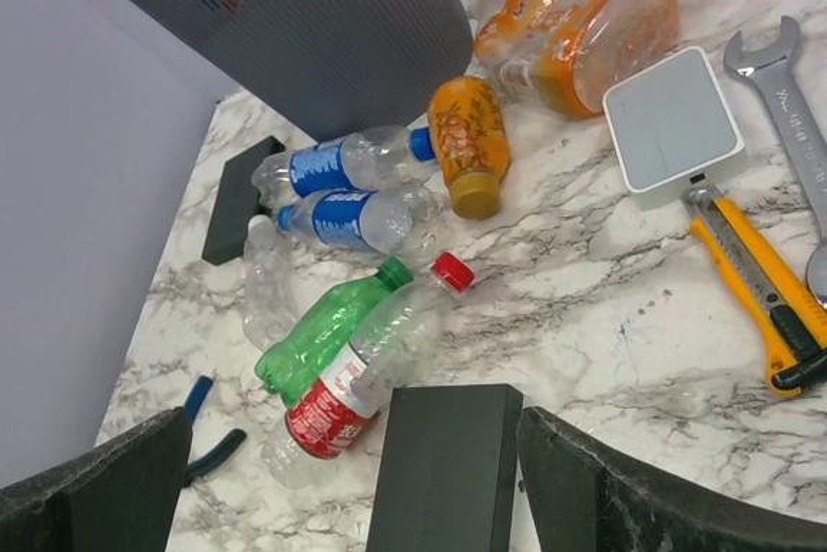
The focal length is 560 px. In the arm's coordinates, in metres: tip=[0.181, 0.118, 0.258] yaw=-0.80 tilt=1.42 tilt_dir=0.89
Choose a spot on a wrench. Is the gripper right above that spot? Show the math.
Wrench: at (764, 68)
Spot straight below the gripper: (634, 546)
Gap right in the image ~ 0.152 m
Gap up in the image ~ 0.280 m
Image right, in the arm's axes = (cos(yaw), sin(yaw)) = (cos(-0.80), sin(-0.80)) = (0.697, -0.717)
Image up, in the arm's axes = (-sin(yaw), cos(yaw)) = (0.717, 0.697)
Move = gap right * image right + gap up * image up = 0.152 * (0.697, -0.717) + 0.280 * (0.717, 0.697) = (0.307, 0.086) m
New position = tip + move = (0.181, 0.118) + (0.307, 0.086) = (0.488, 0.204) m
Distance to move = sqrt(0.307**2 + 0.086**2) = 0.319 m
Lined up (within 0.02 m)? 0.319 >= 0.02, so no
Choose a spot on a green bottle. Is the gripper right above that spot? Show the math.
Green bottle: at (290, 366)
Spot straight below the gripper: (634, 546)
Gap right in the image ~ -0.224 m
Gap up in the image ~ 0.164 m
Image right, in the arm's axes = (cos(yaw), sin(yaw)) = (cos(-0.80), sin(-0.80)) = (0.697, -0.717)
Image up, in the arm's axes = (-sin(yaw), cos(yaw)) = (0.717, 0.697)
Move = gap right * image right + gap up * image up = -0.224 * (0.697, -0.717) + 0.164 * (0.717, 0.697) = (-0.039, 0.275) m
New position = tip + move = (0.181, 0.118) + (-0.039, 0.275) = (0.142, 0.393) m
Distance to move = sqrt((-0.039)**2 + 0.275**2) = 0.278 m
Lined up (within 0.02 m)? 0.278 >= 0.02, so no
